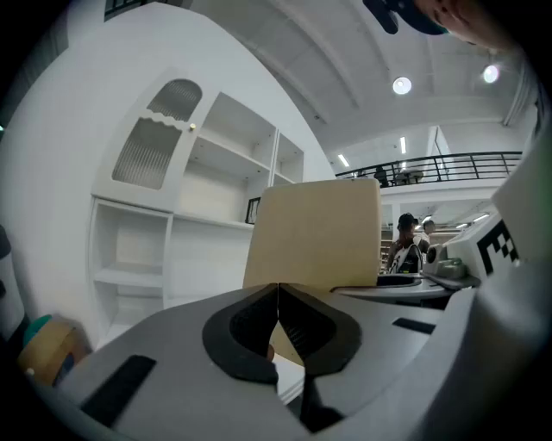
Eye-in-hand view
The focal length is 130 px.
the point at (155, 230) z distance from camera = 47.7 cm
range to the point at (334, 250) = 12.7 cm
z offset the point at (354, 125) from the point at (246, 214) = 258.9 cm
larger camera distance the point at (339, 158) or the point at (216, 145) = the point at (339, 158)
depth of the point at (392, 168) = 306.1 cm
